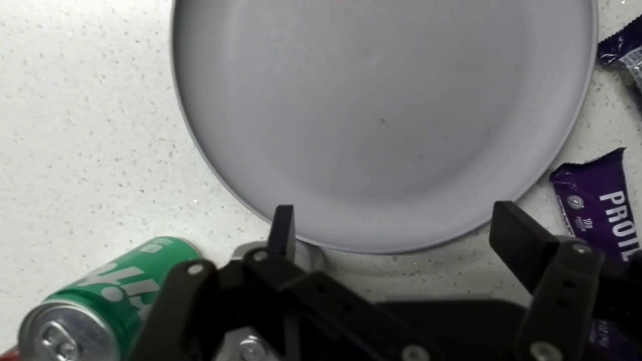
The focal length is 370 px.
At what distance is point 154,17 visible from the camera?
0.831ft

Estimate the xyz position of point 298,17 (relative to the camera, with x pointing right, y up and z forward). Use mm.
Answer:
(-17, 108, 243)

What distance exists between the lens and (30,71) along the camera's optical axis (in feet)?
0.879

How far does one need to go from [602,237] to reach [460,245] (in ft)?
0.273

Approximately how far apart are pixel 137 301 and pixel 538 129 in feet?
0.864

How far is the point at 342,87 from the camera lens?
0.813ft

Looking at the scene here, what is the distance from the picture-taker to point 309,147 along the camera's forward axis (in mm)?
256

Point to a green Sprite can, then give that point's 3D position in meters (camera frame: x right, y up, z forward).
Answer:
(136, 281), at (-0.109, -0.058, 0.214)

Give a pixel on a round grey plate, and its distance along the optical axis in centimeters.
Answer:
[381, 101], 24.7 centimeters

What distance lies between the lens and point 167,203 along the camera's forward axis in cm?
27.5

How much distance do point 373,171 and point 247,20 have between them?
132mm

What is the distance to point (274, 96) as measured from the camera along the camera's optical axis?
0.828 feet

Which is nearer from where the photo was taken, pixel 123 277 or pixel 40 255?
pixel 123 277

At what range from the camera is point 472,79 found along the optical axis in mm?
240

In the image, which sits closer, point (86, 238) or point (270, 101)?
point (270, 101)

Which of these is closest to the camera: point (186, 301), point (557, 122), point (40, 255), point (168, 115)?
point (186, 301)

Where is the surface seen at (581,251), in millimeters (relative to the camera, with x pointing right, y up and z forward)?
(81, -22, 115)

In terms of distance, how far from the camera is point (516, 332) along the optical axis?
0.077m

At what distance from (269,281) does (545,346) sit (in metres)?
0.066
